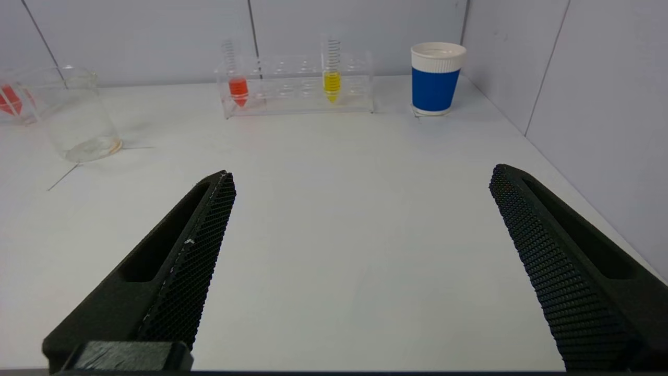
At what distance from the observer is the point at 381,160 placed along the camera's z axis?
1.381ft

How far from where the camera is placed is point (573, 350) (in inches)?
3.15

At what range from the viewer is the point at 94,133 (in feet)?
1.437

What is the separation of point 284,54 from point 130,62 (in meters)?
0.307

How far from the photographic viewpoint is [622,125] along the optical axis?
0.976 ft

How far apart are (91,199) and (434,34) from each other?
61.7 centimetres

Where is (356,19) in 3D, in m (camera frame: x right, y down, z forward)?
(0.037, -0.322, 0.628)

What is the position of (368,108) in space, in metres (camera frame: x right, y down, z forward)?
(0.050, -0.133, 0.539)

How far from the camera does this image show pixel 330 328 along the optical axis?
243 millimetres

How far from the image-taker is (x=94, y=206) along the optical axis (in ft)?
1.208

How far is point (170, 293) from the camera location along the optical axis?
0.247ft

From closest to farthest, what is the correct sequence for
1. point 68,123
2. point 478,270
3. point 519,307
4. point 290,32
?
1. point 519,307
2. point 478,270
3. point 68,123
4. point 290,32

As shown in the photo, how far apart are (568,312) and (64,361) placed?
0.108m

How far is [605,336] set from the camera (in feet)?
0.230

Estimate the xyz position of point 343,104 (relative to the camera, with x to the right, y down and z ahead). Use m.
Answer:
(0.011, -0.140, 0.541)

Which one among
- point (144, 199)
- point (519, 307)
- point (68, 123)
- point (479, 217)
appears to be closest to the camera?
point (519, 307)

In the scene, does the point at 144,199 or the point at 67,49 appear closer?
the point at 144,199

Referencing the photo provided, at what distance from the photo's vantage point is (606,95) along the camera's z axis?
31.4cm

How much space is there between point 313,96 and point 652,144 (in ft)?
1.314

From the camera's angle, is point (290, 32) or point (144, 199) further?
point (290, 32)

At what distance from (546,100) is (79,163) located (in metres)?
0.596

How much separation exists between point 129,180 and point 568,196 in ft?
1.623

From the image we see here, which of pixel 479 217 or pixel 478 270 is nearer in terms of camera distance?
pixel 478 270
